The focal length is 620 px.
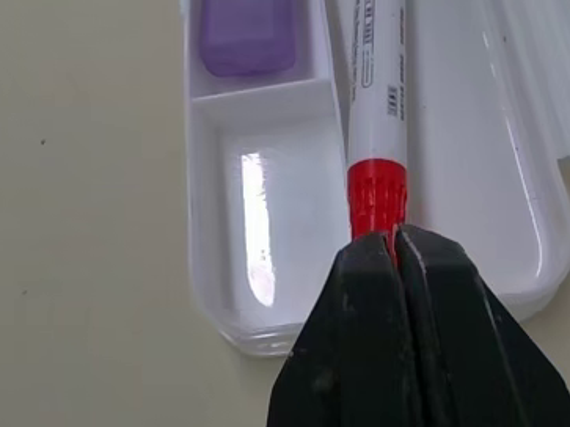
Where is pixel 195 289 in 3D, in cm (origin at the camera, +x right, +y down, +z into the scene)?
(-2.1, 1.8, 15.0)

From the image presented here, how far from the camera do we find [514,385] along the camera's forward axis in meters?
0.06

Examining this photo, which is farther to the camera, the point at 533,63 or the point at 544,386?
the point at 533,63

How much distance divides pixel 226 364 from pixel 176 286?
24 mm

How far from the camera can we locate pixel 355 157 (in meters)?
0.14

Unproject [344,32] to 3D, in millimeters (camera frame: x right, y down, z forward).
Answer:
(17, -51, 172)

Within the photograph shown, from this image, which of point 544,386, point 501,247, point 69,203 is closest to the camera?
point 544,386

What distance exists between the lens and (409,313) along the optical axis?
74 millimetres

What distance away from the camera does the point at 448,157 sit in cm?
15.6

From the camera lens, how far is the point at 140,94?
18.1 centimetres

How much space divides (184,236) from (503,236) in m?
0.08

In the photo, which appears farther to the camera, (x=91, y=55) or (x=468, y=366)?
(x=91, y=55)

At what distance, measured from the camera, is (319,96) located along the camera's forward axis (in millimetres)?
163

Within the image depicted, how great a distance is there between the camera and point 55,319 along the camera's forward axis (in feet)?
0.53

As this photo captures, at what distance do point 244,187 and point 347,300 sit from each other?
0.09 metres

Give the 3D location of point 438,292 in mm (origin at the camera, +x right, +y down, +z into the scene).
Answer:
(18, 9, 73)

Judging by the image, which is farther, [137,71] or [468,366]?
[137,71]

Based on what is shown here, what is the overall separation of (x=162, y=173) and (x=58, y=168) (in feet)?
0.10

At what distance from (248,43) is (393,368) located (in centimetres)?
11.4

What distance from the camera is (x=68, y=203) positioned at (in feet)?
0.57

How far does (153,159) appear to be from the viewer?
0.17 metres

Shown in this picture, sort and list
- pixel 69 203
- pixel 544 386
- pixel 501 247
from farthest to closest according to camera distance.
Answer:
pixel 69 203
pixel 501 247
pixel 544 386
